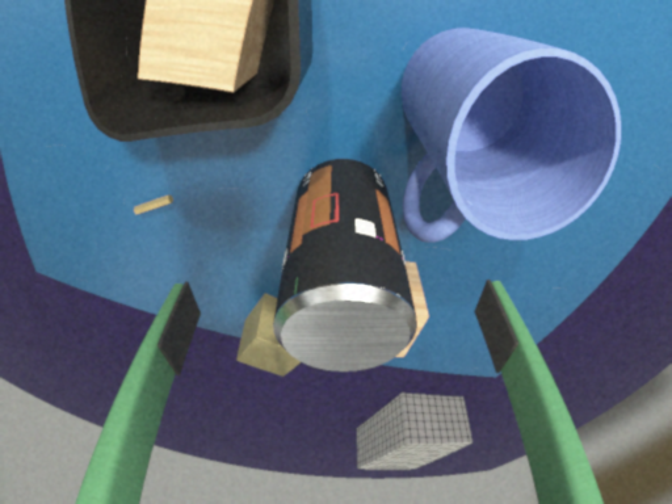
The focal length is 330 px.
camera to the can seen at <344, 272> longer than camera to the block seen at <264, 341>? Return a boolean.
=> false
Is it the cube seen at <204, 41> or the mug seen at <508, 135> that's farther from the camera?
=> the mug
Can you tell if pixel <74, 295> is more than 80 cm away from the camera? Return a boolean.
=> true
If you stretched a string from the mug seen at <508, 135> straight to the cube seen at <204, 41>, how long would it be?
=> 19.1 cm
